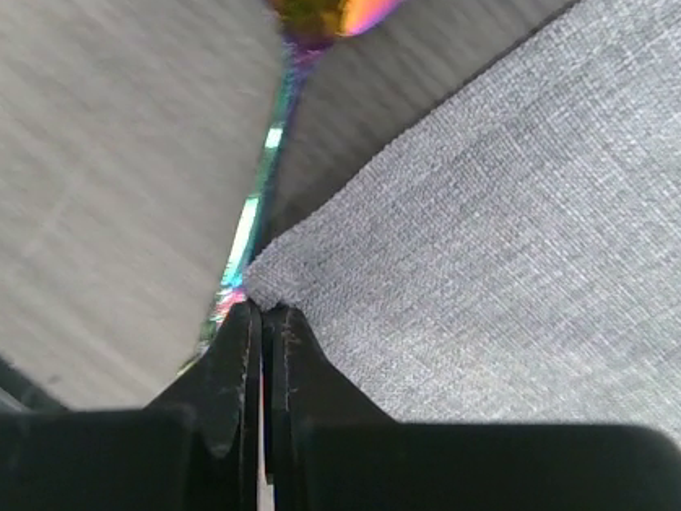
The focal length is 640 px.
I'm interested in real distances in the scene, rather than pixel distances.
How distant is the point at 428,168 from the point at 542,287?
0.127 feet

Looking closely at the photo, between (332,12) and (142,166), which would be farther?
(142,166)

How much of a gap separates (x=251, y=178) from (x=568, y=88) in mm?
68

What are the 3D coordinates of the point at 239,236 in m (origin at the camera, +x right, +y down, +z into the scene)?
(-0.024, -0.004, 0.151)

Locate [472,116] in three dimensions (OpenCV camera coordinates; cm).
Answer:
(2.6, -2.8, 12.9)

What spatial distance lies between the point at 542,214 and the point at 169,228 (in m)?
0.085

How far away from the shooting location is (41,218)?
15.5cm

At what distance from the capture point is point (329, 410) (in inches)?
3.32

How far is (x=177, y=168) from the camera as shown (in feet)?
0.472

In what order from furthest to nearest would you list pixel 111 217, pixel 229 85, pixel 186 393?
pixel 111 217
pixel 229 85
pixel 186 393

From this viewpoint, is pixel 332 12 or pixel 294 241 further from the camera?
pixel 294 241

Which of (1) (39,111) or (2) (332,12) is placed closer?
(2) (332,12)

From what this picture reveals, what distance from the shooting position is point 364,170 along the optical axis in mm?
138

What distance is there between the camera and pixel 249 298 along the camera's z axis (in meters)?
0.157

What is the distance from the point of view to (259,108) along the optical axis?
5.29 inches

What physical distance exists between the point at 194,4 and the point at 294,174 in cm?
4.1

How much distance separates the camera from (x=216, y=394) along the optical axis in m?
0.089

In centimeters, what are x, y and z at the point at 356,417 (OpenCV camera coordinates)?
(0.2, 2.1, 8.3)

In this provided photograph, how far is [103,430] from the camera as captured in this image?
3.3 centimetres

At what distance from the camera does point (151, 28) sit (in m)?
0.128

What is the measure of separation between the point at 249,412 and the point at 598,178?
0.088m

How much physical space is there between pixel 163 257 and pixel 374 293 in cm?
5.3

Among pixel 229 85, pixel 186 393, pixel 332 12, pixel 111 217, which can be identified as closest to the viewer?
pixel 186 393
